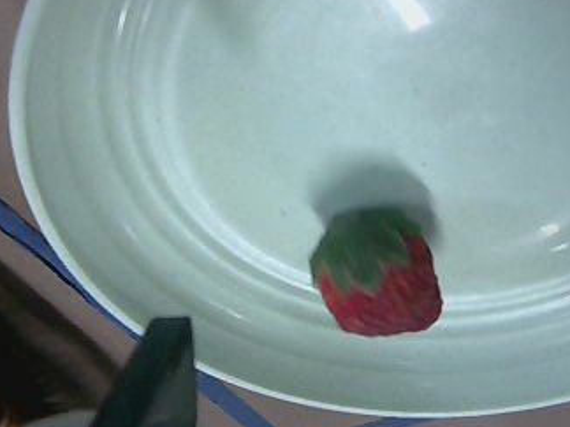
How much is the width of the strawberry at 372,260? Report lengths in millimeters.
32
